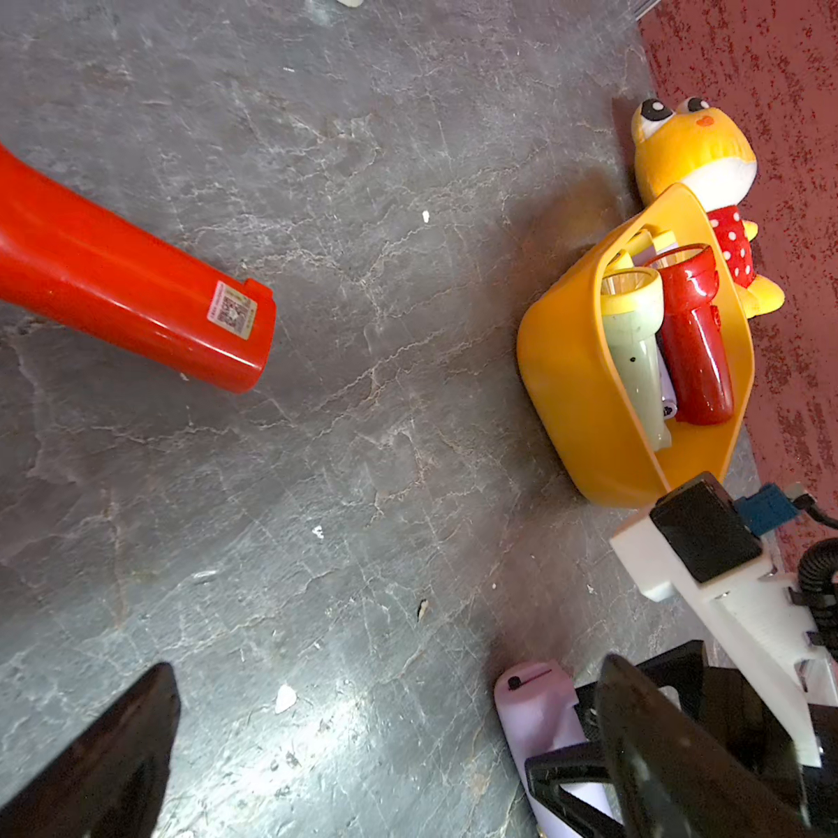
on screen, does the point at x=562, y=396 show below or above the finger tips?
In the picture, the point at x=562, y=396 is above the finger tips.
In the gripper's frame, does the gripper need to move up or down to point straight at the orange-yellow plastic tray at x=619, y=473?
It's down.
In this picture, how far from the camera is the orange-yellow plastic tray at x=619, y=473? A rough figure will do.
Close to 274 millimeters.
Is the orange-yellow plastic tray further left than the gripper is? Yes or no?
No.
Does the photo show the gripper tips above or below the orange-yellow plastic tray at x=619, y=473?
In the photo, the gripper tips are below the orange-yellow plastic tray at x=619, y=473.
